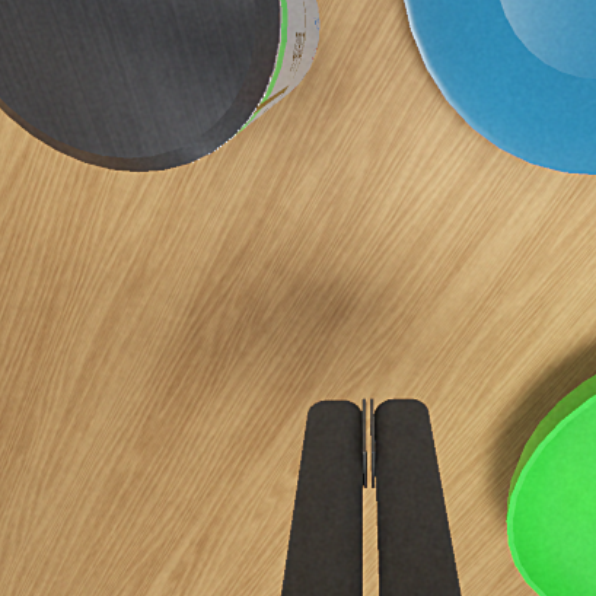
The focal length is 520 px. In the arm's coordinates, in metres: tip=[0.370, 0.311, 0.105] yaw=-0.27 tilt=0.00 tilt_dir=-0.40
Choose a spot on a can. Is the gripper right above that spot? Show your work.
Can: at (126, 28)
Spot straight below the gripper: (364, 226)
Error right in the image ≈ -0.046 m
Error up in the image ≈ 0.083 m
Image right, in the arm's axes = (cos(yaw), sin(yaw)) = (cos(-0.27), sin(-0.27)) = (0.964, -0.267)
Image up, in the arm's axes = (-sin(yaw), cos(yaw)) = (0.267, 0.964)
Move = error right * image right + error up * image up = -0.046 * (0.964, -0.267) + 0.083 * (0.267, 0.964) = (-0.022, 0.092) m
Target = tip + move = (0.370, 0.311) + (-0.022, 0.092) = (0.348, 0.403) m
Length of the move = sqrt((-0.022)^2 + 0.092^2) = 0.095 m
Lined up (within 0.02 m)? 0.095 >= 0.02, so no
